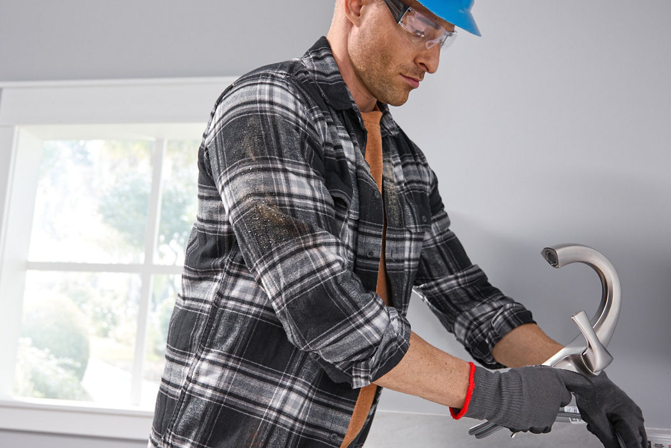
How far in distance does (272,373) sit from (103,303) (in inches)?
77.3

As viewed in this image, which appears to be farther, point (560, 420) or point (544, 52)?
point (544, 52)

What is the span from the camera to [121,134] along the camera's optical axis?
274 centimetres

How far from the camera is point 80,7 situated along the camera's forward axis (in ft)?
9.17

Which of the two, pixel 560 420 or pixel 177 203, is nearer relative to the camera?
pixel 560 420

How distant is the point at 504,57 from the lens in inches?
58.2

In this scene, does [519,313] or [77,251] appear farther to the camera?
[77,251]

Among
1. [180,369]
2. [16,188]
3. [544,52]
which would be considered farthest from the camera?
[16,188]

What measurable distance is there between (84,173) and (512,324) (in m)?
2.16

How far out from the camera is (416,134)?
149 centimetres

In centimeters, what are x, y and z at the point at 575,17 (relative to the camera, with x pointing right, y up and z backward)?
(50, 43, -146)

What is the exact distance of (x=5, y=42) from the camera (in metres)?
2.83

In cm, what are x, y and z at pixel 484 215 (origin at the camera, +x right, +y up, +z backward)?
(31, 2, -143)

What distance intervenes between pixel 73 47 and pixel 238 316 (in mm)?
2166

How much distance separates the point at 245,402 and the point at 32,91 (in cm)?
219

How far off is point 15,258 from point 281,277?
7.15 ft

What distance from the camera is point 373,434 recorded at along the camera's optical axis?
1321mm

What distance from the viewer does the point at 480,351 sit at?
1256 mm

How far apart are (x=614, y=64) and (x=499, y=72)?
9.0 inches

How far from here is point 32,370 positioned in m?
2.75

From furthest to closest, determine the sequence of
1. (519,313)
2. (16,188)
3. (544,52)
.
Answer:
(16,188)
(544,52)
(519,313)

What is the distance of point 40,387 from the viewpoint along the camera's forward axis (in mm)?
2733

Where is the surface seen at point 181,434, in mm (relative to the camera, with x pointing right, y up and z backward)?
(-209, -288, -952)
